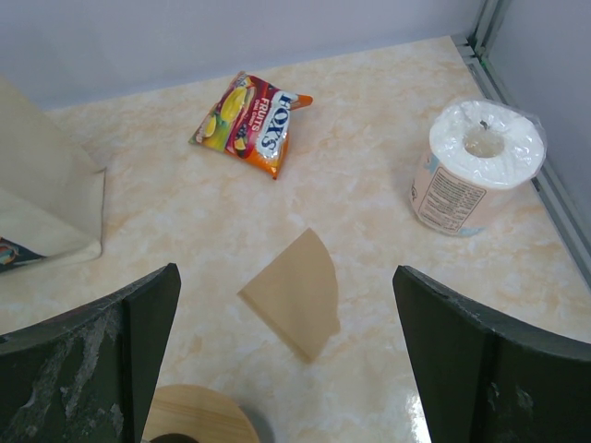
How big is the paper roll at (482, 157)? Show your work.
True size ≈ 14.3 cm
Edges: (457, 234), (500, 105)
Size in the image = sqrt((500 - 457)^2 + (234 - 105)^2) = 136 px
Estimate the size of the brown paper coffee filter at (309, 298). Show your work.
True size ≈ 10.9 cm
Edges: (273, 261), (339, 328)
Size in the image = sqrt((339 - 273)^2 + (328 - 261)^2) = 94 px
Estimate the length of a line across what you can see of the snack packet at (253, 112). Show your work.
True size ≈ 10.7 cm
Edges: (235, 156), (267, 82)
Size in the image = sqrt((267 - 235)^2 + (156 - 82)^2) = 81 px
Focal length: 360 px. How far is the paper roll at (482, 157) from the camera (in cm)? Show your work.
Distance from the camera = focal length * true size / size in the image = 360 * 14.3 / 136 = 37.9 cm
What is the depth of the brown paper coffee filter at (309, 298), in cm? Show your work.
Distance from the camera = focal length * true size / size in the image = 360 * 10.9 / 94 = 41.7 cm
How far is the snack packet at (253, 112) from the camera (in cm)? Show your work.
Distance from the camera = focal length * true size / size in the image = 360 * 10.7 / 81 = 47.6 cm
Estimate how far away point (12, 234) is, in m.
0.39
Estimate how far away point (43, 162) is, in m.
0.42
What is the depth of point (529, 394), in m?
0.07
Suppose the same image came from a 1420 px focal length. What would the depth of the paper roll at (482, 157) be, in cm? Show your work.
Distance from the camera = focal length * true size / size in the image = 1420 * 14.3 / 136 = 149.3 cm
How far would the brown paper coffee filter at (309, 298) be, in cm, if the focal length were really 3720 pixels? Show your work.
Distance from the camera = focal length * true size / size in the image = 3720 * 10.9 / 94 = 431.4 cm
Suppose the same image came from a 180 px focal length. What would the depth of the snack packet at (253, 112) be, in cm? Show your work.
Distance from the camera = focal length * true size / size in the image = 180 * 10.7 / 81 = 23.8 cm
